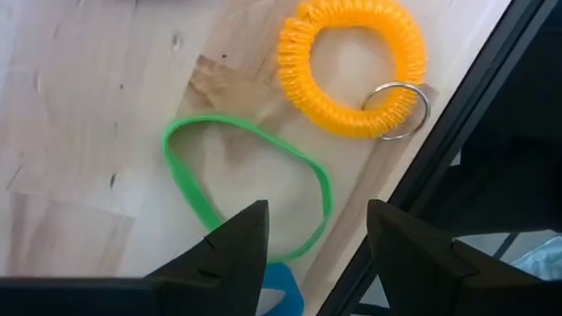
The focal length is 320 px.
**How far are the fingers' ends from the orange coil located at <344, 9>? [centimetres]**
6.6 cm

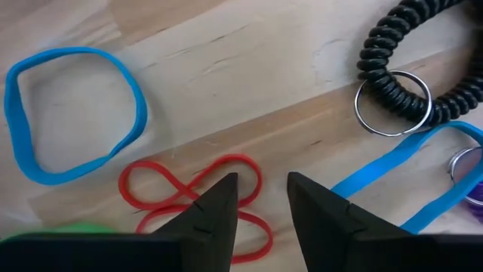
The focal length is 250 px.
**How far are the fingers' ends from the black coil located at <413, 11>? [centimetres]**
8.0 cm

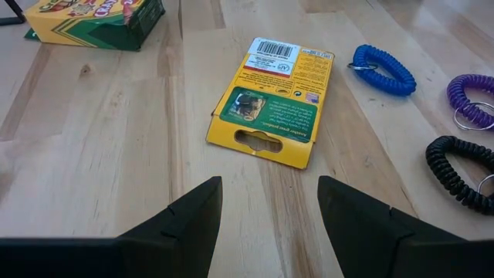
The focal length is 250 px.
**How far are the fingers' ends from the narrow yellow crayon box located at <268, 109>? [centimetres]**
7.6 cm

